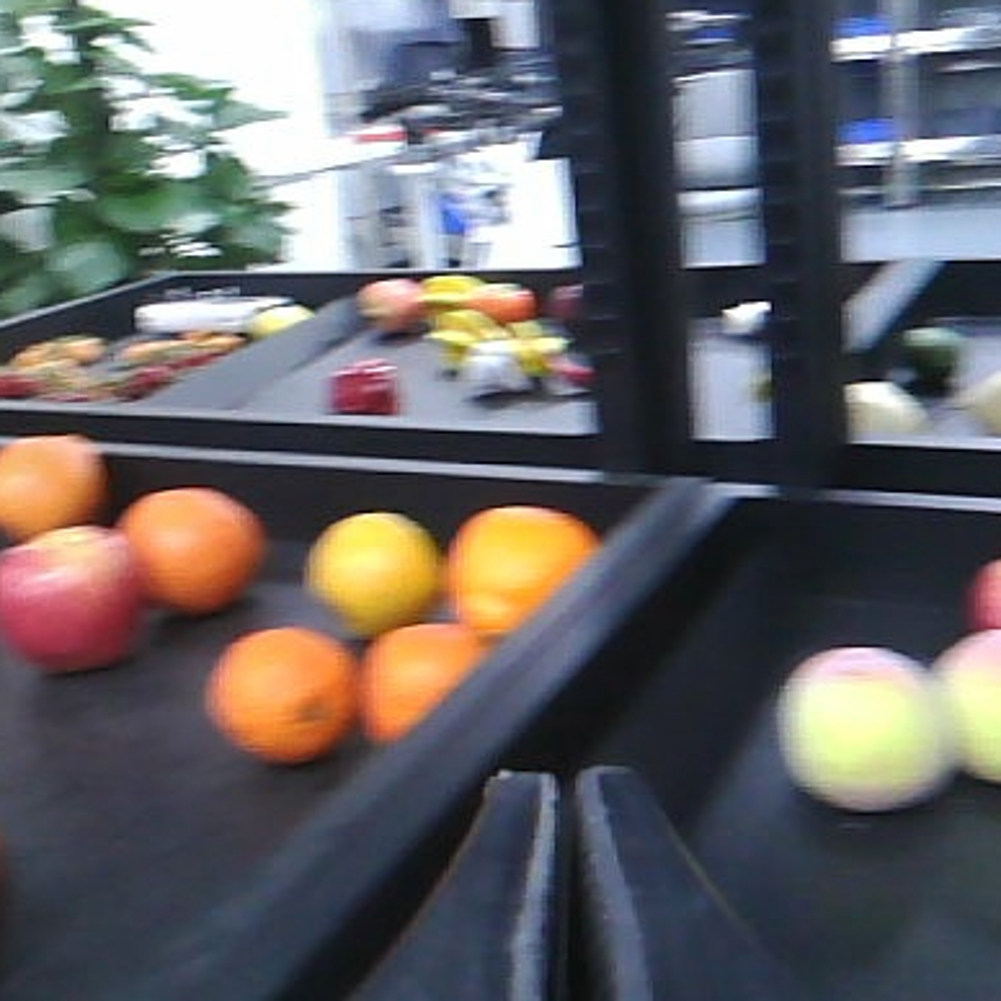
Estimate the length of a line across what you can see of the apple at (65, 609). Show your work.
Real size ≈ 9.1 cm
Edges: (53, 532), (76, 669)
Apparent size = √((76 − 53)² + (669 − 532)²) = 139 px
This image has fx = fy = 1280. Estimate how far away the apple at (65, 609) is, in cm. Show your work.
Distance = focal length × real size / apparent size = 1280 × 9.1 / 139 = 83.8 cm
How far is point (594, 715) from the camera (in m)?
0.646
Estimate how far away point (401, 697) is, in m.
0.660
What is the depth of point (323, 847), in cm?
50.9
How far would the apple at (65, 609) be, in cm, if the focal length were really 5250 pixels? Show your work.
Distance = focal length × real size / apparent size = 5250 × 9.1 / 139 = 343.7 cm
